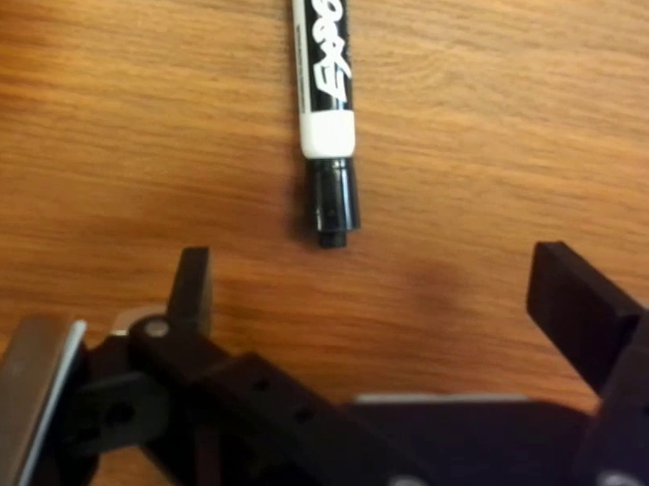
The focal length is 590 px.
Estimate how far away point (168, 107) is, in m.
0.199
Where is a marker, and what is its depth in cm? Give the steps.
Location: (319, 6)
Endpoints: (296, 78), (351, 75)
Apparent size = √((351 − 296)² + (78 − 75)²) = 55 px
True size ≈ 1.7 cm
Distance from the camera = focal length × true size ÷ apparent size = 590 × 1.7 ÷ 55 = 18.2 cm
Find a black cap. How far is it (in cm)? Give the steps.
Location: (333, 175)
Endpoints: (330, 159), (339, 246)
Apparent size = √((339 − 330)² + (246 − 159)²) = 87 px
True size ≈ 2.9 cm
Distance from the camera = focal length × true size ÷ apparent size = 590 × 2.9 ÷ 87 = 19.7 cm
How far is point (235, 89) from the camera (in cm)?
19.8
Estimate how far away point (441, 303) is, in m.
0.202
